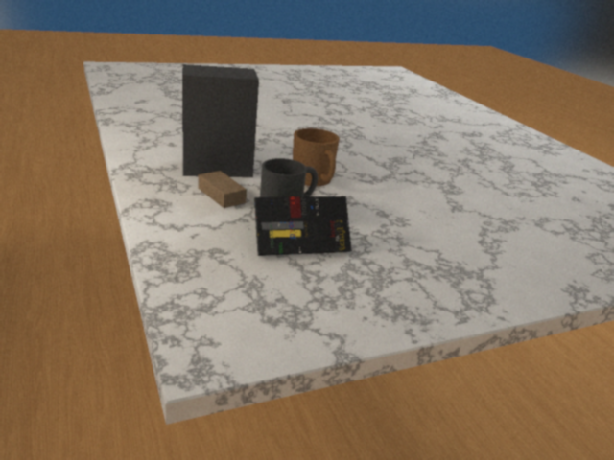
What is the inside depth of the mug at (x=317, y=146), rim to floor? 3 inches.
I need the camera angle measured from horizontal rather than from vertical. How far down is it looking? 29 deg.
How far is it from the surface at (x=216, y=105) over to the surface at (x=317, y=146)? 7 inches.
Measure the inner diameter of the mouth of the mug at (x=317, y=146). 3 inches.
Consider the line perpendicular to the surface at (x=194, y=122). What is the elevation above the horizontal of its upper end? 0 deg.
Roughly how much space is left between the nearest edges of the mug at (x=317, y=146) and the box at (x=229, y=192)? 5 inches.
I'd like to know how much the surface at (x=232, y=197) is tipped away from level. 89 deg.
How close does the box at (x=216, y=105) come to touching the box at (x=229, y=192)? 1 inch.
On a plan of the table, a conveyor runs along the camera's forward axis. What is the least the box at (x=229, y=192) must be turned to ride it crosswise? 51 deg.
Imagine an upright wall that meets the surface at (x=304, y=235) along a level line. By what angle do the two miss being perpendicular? 48 deg.
